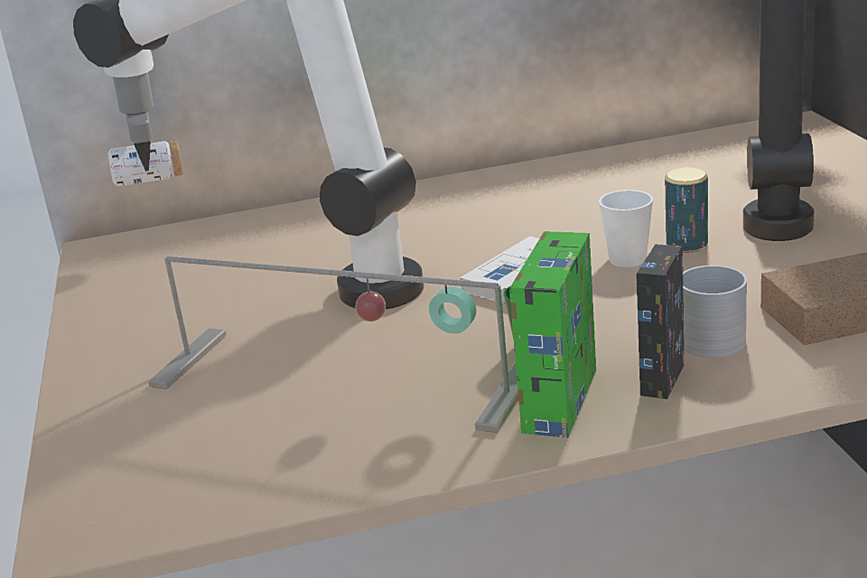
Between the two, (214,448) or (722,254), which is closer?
(214,448)

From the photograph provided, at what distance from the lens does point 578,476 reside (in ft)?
4.635

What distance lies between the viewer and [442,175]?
232.4cm

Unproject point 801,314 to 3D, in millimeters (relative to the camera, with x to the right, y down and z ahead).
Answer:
(489, 34, 1584)

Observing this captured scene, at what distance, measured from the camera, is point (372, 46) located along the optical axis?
2.190 m

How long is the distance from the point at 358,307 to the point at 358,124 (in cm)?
32.1

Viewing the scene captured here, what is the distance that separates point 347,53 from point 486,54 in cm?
59.3

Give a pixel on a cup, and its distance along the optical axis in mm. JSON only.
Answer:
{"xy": [627, 226], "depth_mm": 1829}

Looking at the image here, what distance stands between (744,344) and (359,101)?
0.641 metres

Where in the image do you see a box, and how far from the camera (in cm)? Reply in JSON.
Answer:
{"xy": [554, 332], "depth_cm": 139.3}

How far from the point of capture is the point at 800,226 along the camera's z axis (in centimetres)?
188.6

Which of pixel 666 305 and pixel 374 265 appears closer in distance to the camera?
pixel 666 305

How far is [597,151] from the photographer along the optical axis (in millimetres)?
2360

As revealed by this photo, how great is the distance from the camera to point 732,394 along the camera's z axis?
59.24 inches

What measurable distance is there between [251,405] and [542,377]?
16.39 inches

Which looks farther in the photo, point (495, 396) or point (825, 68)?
point (825, 68)

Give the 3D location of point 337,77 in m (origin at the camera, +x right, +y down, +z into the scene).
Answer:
(-0.138, -0.303, 1.706)

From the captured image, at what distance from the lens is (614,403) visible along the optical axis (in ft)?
4.967

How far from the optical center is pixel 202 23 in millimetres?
2107
